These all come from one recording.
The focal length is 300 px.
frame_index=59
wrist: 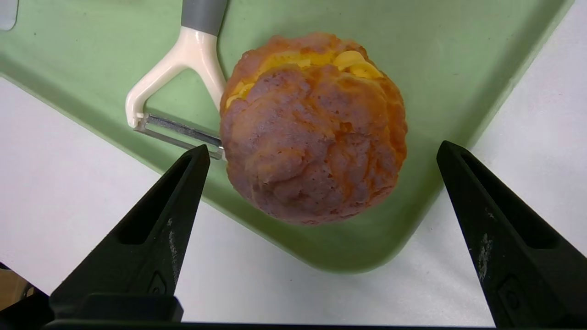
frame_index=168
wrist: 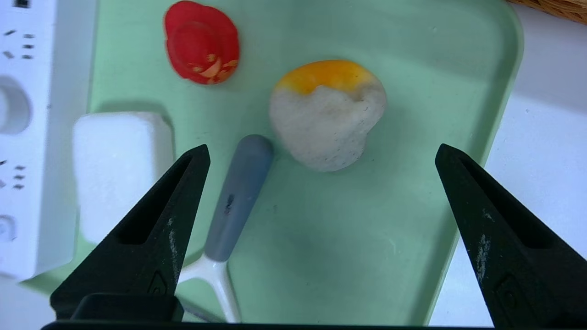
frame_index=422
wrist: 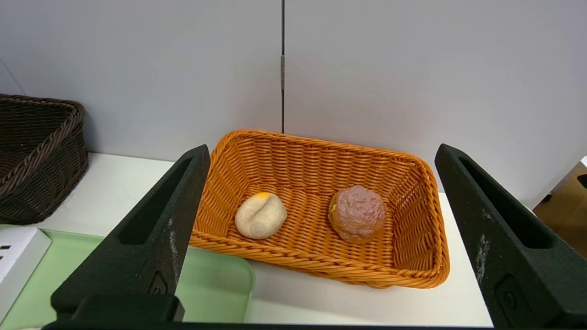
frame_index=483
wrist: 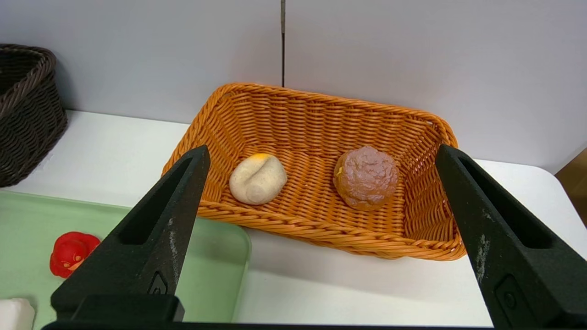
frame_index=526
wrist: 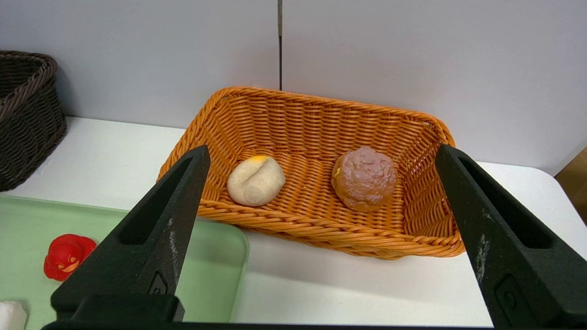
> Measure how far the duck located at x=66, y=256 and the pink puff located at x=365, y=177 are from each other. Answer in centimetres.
30.6
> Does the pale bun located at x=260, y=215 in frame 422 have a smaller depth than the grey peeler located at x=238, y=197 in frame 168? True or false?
false
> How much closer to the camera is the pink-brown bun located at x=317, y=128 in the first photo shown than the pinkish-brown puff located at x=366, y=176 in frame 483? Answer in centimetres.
23.3
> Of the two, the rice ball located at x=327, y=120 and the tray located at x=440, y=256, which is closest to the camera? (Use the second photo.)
rice ball
